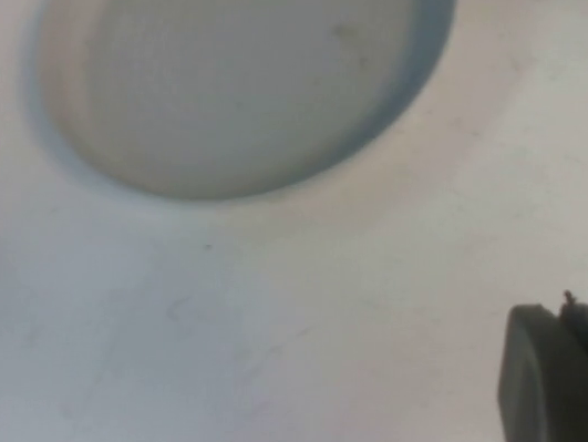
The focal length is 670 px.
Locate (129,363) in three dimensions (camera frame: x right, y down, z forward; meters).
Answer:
(-0.065, 0.056, 0.263)

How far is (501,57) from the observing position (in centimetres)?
28.6

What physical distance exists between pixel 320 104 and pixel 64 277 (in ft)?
0.432

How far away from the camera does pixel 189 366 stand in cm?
25.8

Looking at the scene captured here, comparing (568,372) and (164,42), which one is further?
(164,42)

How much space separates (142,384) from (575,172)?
186 mm

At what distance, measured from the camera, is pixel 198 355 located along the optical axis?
259mm

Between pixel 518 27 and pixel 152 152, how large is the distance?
168mm

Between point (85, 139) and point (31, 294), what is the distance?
0.073 m

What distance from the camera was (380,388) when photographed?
0.241 metres

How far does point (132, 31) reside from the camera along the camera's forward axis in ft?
1.076

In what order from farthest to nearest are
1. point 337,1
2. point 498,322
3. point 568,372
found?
point 337,1 > point 498,322 > point 568,372

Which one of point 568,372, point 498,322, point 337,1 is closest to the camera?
point 568,372

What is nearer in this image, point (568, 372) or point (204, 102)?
point (568, 372)

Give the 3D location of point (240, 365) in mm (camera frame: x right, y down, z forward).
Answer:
(-20, 55, 254)

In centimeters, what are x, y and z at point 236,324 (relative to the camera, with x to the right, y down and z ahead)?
(-2.2, 4.0, 26.1)

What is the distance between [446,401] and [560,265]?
6.6 cm

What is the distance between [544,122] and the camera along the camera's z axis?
27.0cm

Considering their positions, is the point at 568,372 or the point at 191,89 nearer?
the point at 568,372

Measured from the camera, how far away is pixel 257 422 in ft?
0.801

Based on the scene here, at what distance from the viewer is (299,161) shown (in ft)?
0.926

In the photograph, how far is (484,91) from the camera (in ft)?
0.922

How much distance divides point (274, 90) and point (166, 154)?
5.6cm
